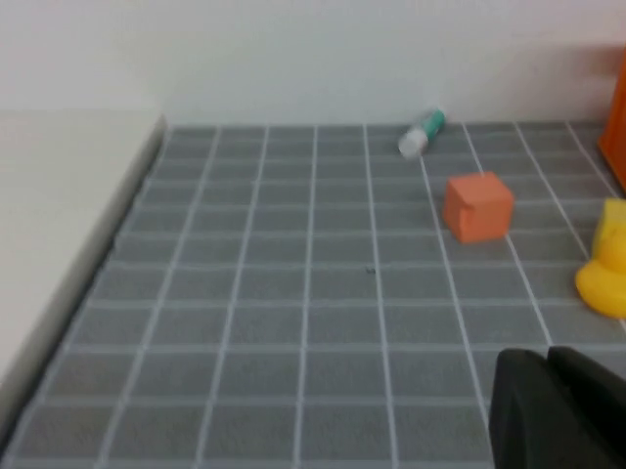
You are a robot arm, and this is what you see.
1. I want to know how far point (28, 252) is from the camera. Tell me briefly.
The depth of point (28, 252) is 44.7 centimeters.
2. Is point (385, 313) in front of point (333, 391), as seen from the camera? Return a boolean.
false
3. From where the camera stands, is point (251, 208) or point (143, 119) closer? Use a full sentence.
Looking at point (251, 208) and point (143, 119), the camera sits closer to point (251, 208).
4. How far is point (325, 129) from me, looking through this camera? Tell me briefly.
Point (325, 129) lies at roughly 63.0 centimeters from the camera.
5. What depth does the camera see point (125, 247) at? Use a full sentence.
The distance from the camera to point (125, 247) comes out to 46.8 centimeters.
